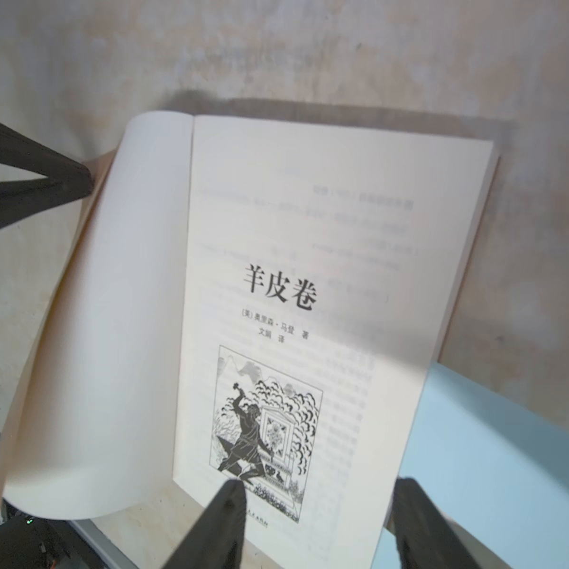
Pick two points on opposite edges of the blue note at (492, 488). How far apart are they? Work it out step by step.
True size ≈ 5.2 cm
Endpoints: (468, 532), (534, 415)
Size in pixels = √((534 - 468)² + (532 - 415)²) = 134 px
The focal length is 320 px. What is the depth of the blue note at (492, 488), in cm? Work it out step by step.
Distance = focal length · true size / size in pixels = 320 · 5.2 / 134 = 12.4 cm
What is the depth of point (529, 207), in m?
0.113
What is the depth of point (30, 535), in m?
0.320
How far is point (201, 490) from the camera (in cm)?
20.4
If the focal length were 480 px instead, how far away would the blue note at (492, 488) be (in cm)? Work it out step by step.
Distance = focal length · true size / size in pixels = 480 · 5.2 / 134 = 18.6 cm
